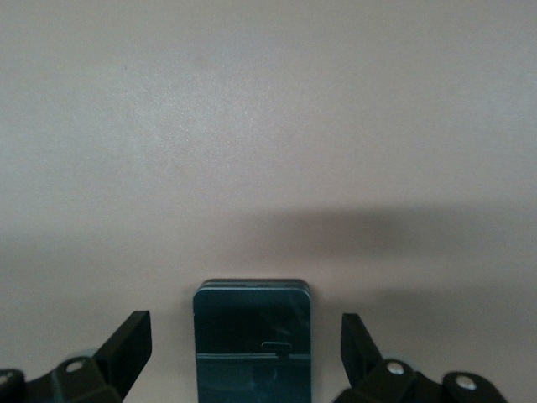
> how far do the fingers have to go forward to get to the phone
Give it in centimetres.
2.9 centimetres
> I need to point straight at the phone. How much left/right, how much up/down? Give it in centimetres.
Right by 0.0 centimetres, then down by 1.6 centimetres
